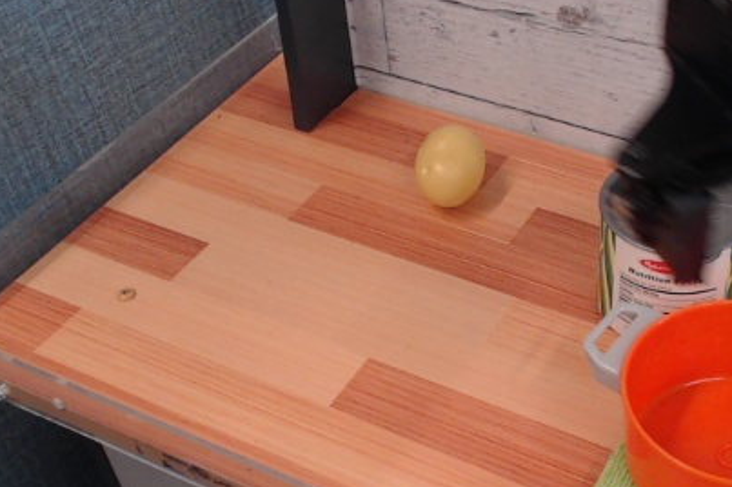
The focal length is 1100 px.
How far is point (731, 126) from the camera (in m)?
0.318
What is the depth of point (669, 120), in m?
0.321
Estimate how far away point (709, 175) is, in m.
0.336
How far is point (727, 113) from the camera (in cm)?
32.1
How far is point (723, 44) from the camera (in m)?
0.311
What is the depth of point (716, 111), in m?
0.322
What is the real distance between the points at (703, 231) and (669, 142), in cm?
3.6
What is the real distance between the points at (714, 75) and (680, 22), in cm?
1.9
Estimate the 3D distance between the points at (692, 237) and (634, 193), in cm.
2.5
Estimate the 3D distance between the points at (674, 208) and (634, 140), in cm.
2.4
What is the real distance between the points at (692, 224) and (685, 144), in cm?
2.8
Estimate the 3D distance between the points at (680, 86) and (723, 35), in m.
0.024
